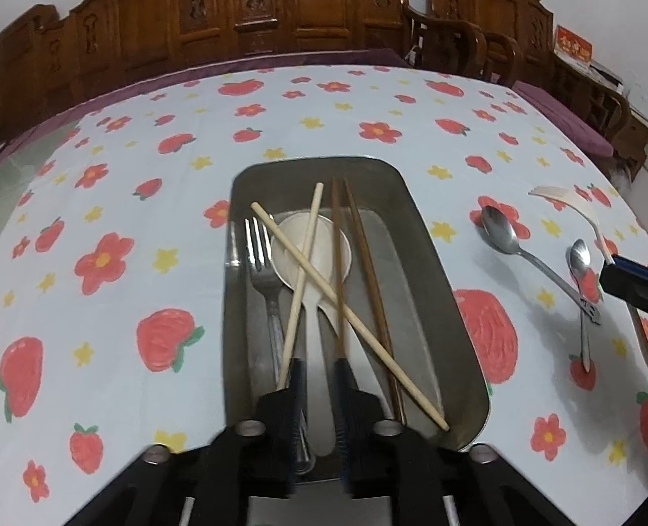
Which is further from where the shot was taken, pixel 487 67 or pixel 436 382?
pixel 487 67

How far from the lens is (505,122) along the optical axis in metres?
0.443

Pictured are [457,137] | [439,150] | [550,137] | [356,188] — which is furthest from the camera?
[550,137]

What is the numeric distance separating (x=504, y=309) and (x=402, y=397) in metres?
0.114

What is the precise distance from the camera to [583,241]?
0.244 m

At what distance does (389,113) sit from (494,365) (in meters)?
0.365

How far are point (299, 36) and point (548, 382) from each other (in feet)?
4.214

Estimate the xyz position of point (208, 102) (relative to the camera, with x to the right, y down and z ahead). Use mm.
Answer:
(-188, -269, 439)

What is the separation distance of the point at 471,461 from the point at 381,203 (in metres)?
0.221

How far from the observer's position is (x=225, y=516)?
0.143 feet

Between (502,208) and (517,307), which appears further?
(502,208)

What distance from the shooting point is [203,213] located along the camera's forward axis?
0.271m

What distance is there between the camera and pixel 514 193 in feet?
1.017

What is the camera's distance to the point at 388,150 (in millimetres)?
342

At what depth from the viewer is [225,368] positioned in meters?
0.132

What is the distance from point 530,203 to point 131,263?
421 mm

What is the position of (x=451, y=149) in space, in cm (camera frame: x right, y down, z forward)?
(16.3, -14.9, 35.6)

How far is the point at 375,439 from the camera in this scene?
7.1 cm

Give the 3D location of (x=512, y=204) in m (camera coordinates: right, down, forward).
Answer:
(0.209, -0.069, 0.296)

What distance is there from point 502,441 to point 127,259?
328mm

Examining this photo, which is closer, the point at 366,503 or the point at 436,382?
the point at 366,503

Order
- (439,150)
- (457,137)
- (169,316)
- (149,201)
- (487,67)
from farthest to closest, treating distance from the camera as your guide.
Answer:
(487,67), (457,137), (439,150), (149,201), (169,316)

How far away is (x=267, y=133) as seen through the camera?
1.182 ft
